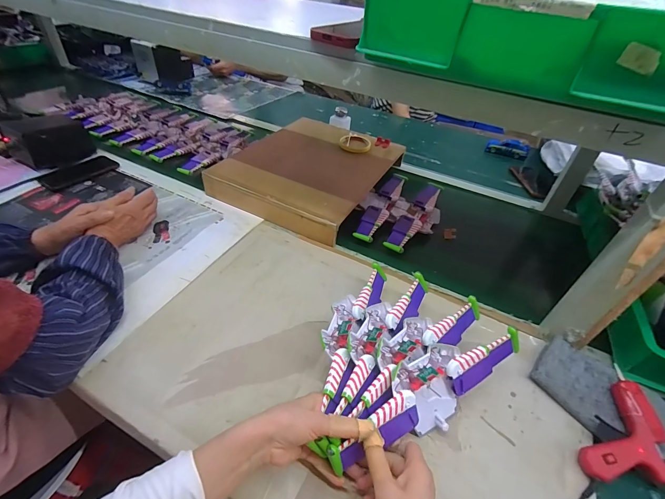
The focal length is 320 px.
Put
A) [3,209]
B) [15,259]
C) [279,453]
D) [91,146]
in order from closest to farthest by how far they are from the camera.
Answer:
[279,453], [15,259], [3,209], [91,146]

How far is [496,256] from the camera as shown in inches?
38.31

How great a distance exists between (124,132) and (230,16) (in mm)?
881

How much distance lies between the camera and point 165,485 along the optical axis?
30.7cm

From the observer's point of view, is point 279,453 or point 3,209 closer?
point 279,453

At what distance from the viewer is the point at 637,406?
432 mm

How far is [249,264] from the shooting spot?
2.067 feet

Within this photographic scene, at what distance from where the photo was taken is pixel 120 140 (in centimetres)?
93.4

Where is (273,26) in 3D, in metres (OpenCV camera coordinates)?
(-0.287, -1.089, 1.578)

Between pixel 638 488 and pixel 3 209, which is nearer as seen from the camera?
pixel 638 488

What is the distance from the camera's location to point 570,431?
1.466 ft

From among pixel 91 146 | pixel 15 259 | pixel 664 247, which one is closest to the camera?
pixel 664 247

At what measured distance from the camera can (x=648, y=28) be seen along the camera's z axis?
0.914 ft

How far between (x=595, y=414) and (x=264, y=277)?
0.544 meters

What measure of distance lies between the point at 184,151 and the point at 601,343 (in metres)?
1.042

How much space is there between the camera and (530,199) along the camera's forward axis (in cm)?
88.9

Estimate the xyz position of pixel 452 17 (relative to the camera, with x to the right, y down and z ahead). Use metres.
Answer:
(0.125, -0.242, 0.339)

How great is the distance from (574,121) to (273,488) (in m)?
0.557

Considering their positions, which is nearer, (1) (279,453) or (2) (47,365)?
(1) (279,453)

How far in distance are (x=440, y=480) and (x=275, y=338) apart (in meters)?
0.288

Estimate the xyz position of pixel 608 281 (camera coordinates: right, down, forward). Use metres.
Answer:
(0.367, 0.042, 0.431)

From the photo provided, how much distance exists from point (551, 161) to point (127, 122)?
4.261 ft

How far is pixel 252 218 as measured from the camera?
0.734 metres
